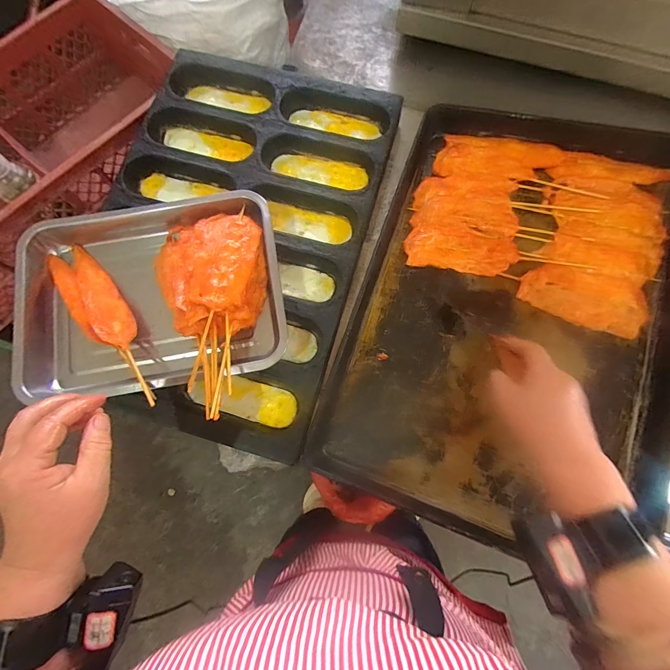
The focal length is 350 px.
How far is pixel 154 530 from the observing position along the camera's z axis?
3.683ft

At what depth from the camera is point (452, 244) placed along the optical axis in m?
0.546

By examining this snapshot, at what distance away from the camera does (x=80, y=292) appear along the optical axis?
480mm

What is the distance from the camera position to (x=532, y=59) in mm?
732

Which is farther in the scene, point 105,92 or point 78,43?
point 105,92

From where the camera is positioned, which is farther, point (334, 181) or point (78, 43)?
point (78, 43)

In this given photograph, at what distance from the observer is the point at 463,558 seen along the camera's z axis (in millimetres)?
1110

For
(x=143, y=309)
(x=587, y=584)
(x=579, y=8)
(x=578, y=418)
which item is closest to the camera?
(x=587, y=584)

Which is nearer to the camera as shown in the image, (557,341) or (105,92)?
(557,341)

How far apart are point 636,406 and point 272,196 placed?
58.4 cm

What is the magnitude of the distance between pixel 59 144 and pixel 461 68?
97.0 centimetres

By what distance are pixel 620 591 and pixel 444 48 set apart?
91.2 centimetres

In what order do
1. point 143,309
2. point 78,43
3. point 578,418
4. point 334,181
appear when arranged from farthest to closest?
point 78,43, point 334,181, point 143,309, point 578,418

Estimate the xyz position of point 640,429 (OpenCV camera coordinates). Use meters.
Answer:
(0.380, 0.118, 0.435)

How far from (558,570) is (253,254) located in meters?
0.455

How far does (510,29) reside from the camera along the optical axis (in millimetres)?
684

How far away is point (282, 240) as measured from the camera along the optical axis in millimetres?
522

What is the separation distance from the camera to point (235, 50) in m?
0.708

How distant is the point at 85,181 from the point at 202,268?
1.361 ft

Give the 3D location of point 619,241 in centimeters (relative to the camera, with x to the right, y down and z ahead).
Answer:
(40.4, -13.3, 49.7)

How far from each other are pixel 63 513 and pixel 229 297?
0.270 metres

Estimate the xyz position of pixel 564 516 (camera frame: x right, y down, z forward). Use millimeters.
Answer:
(187, 148, 286)

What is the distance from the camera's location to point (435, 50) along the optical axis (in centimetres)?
73.0
